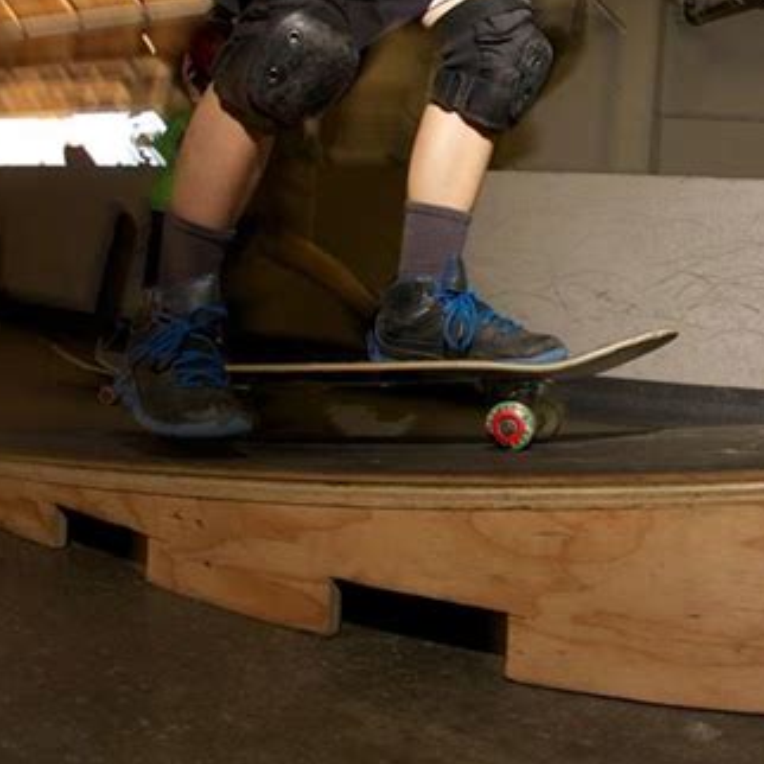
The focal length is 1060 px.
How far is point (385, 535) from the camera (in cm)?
102.5
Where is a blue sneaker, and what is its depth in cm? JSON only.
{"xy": [451, 326], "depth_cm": 141.7}
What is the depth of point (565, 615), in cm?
96.4
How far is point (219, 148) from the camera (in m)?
1.40
